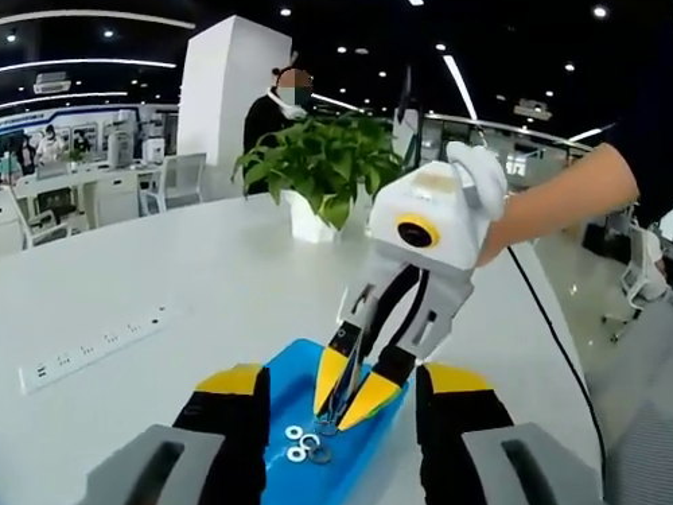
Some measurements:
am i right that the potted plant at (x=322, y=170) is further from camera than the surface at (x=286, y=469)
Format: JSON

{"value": true}

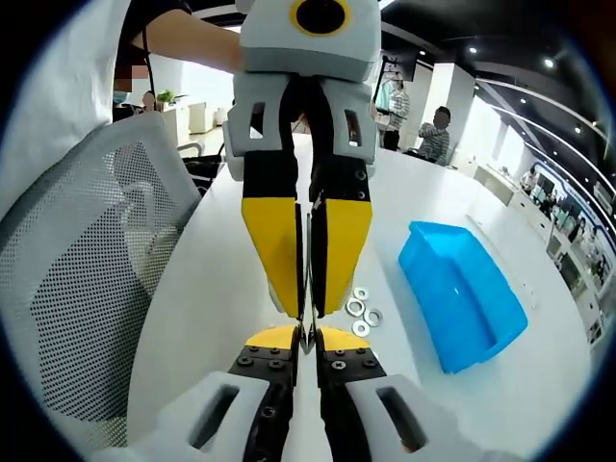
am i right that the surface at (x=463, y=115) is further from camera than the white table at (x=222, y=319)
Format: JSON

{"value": true}

